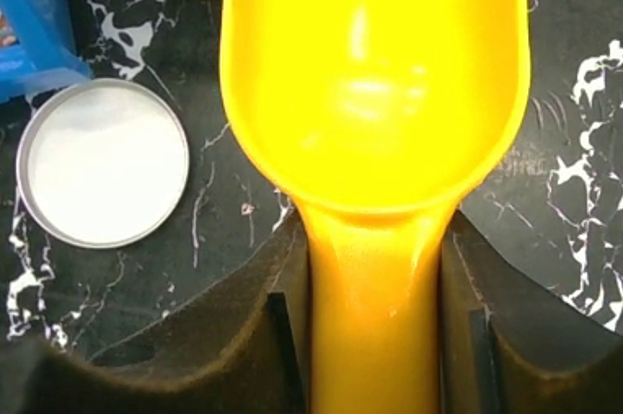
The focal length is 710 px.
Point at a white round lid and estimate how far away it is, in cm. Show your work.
Pixel: (103, 144)
Endpoints: (17, 162), (188, 162)
Apparent span = 188 − 17 = 171 px
True span ≈ 8.6 cm
Distance from the camera = focal length × true span ÷ apparent span = 710 × 8.6 ÷ 171 = 35.7 cm
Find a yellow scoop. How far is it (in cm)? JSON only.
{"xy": [377, 17], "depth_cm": 15.3}
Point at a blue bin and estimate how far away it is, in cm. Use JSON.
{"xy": [56, 69], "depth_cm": 31.6}
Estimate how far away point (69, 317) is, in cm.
35.2
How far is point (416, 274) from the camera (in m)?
0.118
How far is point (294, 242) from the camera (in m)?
0.122
